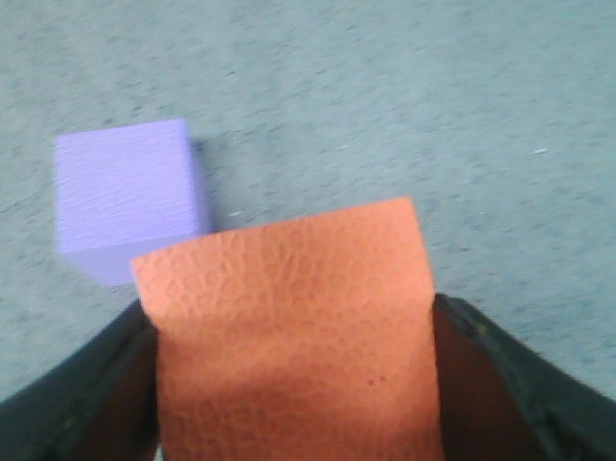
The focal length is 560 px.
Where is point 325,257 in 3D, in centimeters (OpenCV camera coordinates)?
(0.3, 0.5, 10.8)

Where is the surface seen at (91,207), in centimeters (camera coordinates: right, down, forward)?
(-9.5, -1.0, 24.5)

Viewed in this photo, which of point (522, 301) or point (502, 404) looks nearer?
point (502, 404)

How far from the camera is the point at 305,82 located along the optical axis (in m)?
0.338

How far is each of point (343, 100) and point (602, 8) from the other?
18.1cm

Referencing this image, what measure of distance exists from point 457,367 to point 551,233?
231 mm

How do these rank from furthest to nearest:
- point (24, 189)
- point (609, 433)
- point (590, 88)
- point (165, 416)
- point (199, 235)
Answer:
point (590, 88) → point (24, 189) → point (199, 235) → point (165, 416) → point (609, 433)

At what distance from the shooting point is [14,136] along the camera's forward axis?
0.325 metres

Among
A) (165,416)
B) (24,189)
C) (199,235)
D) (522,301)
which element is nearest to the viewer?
(165,416)

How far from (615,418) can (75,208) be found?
0.225 metres

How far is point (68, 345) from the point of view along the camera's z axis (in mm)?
284

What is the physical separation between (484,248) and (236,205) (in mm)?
136

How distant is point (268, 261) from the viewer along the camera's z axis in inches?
4.18

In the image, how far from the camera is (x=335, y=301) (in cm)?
10.6

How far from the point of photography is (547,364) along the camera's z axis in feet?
0.287

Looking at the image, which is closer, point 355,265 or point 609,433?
point 609,433

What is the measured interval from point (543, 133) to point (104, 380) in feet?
1.002

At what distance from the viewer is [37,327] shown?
0.941 feet

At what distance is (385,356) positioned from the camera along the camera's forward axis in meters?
0.106

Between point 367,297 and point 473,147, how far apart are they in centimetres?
23.9

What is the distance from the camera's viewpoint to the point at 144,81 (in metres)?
0.337

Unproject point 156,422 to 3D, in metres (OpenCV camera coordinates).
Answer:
(-0.028, 0.036, 0.105)

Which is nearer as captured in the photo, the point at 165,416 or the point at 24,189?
the point at 165,416
